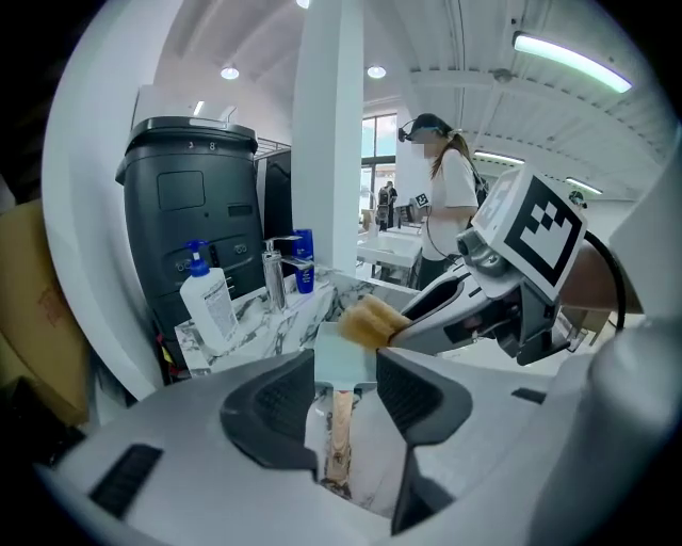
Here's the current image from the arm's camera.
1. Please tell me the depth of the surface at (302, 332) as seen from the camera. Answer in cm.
The surface at (302, 332) sits about 41.1 centimetres away.
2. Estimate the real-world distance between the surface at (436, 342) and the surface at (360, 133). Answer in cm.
My estimate is 81.8 centimetres.
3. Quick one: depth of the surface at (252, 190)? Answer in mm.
It's about 603 millimetres away.
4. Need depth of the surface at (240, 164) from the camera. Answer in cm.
51.8 centimetres, roughly.
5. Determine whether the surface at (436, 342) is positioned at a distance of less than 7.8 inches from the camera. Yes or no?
Yes.
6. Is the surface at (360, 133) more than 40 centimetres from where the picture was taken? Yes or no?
Yes.
